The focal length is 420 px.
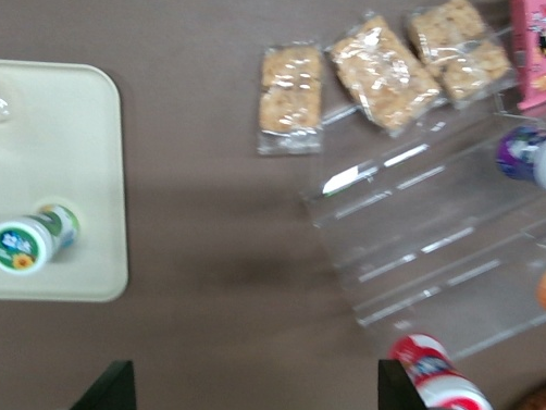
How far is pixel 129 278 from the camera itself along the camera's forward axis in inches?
19.85

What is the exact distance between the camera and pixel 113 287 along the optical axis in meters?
0.50

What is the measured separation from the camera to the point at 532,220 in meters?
0.50

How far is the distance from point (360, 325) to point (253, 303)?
0.14 metres

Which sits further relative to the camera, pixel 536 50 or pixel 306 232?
pixel 306 232

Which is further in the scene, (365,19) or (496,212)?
(496,212)

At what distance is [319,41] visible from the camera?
449 mm

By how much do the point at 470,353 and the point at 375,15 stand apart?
434 mm

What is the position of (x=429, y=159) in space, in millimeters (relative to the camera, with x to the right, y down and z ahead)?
(180, -52, 478)

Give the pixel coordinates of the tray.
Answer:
[96, 176]

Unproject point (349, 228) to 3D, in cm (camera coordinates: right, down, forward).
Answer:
(9.1, 2.9, 49.5)

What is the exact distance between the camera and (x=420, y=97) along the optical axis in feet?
1.35

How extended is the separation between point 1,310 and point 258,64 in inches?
16.63

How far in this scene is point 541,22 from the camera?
38.6 centimetres

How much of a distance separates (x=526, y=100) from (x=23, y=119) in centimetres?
52.4

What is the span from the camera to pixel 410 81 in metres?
0.42

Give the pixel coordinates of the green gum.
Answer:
(30,240)

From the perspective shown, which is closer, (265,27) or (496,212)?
(265,27)

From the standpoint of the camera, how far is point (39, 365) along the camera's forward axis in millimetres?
527
